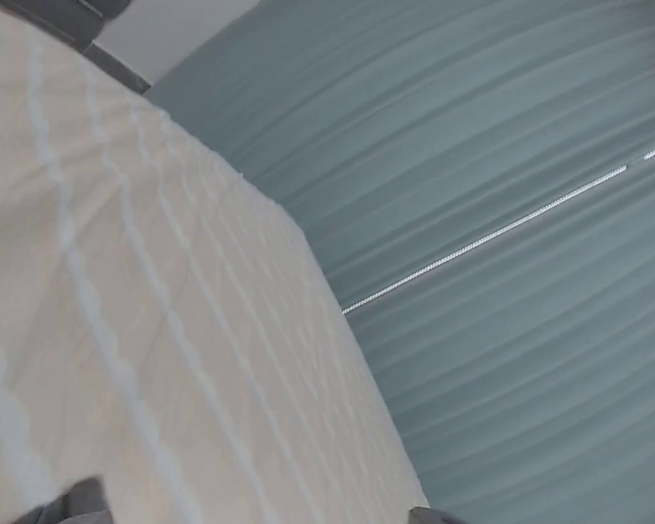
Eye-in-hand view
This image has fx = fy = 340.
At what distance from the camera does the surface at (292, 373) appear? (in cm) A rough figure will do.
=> The camera is separated from the surface at (292, 373) by 41 cm.
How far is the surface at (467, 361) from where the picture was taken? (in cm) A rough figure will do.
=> From the lens, the surface at (467, 361) is about 132 cm away.
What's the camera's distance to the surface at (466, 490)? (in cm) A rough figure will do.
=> The distance from the camera to the surface at (466, 490) is 123 cm.
